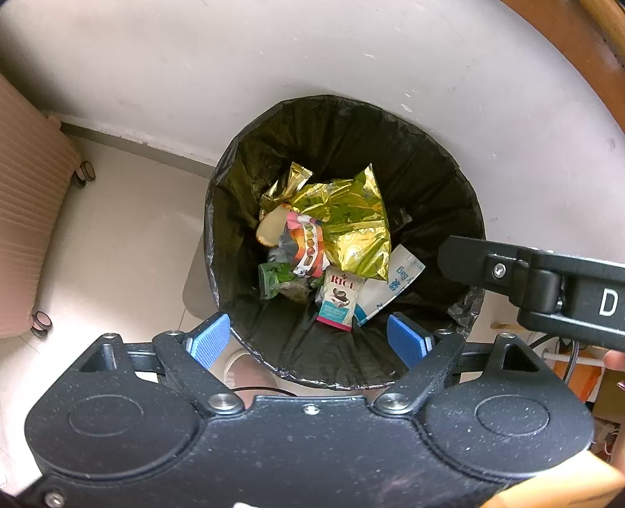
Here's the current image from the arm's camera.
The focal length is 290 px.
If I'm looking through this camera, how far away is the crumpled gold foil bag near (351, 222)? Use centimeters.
36.0cm from the camera.
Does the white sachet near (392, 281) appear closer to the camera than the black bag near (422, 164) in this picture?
no
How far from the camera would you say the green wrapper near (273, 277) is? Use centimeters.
I'd say 34.8cm.
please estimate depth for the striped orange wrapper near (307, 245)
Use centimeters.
Close to 32.9cm.
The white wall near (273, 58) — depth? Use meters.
Its depth is about 0.243m.
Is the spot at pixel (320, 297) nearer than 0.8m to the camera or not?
yes
